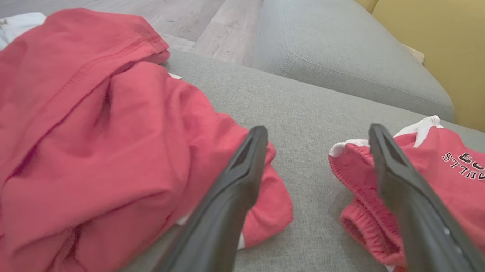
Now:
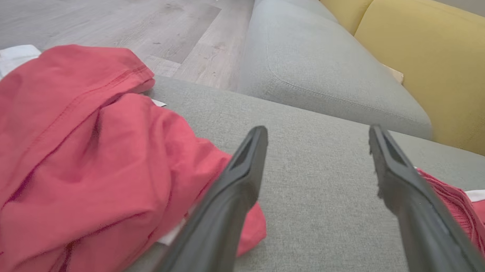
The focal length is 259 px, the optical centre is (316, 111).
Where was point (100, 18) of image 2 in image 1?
out of view
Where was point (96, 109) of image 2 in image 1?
[107, 77]
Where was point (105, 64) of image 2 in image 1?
[116, 31]
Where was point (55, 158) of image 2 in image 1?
[62, 130]
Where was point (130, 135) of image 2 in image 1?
[144, 106]
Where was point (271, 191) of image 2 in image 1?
[295, 171]
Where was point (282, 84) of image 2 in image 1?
[299, 62]
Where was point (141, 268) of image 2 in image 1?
[159, 251]
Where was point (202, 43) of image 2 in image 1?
[215, 21]
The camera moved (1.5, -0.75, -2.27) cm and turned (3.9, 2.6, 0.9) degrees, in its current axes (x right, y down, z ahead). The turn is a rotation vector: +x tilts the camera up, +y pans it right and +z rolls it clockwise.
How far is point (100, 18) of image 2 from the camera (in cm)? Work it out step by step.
In image 1: out of view, so can't triangulate
Depth by eye ≈ 119.9 cm
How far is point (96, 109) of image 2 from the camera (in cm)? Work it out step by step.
In image 1: (107, 77)
Lens distortion: too large to triangulate
Depth by eye ≈ 18.2 cm
